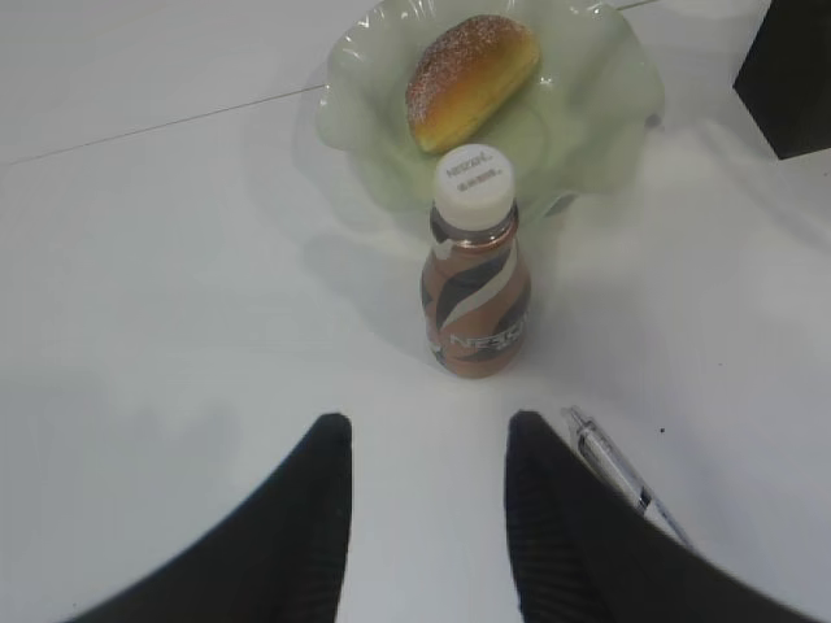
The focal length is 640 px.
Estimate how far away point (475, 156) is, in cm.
24.9
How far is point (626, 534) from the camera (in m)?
0.08
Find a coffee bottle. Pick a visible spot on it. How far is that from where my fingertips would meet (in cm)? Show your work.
Where the fingertips would meet: at (428, 458), depth ≈ 12.0 cm
Coffee bottle: at (474, 278), depth ≈ 28.3 cm
Ahead = object depth - fingertip depth = 28.3 - 12.0 = 16.3 cm
Right of the fingertips ≈ 2.3 cm
Down from the fingertips ≈ -3.7 cm
Total distance = √(ahead² + right² + down²) = √(16.3² + 2.3² + (-3.7)²) = 16.9 cm
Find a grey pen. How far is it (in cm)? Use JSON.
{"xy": [592, 444], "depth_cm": 34.8}
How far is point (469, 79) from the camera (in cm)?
41.3
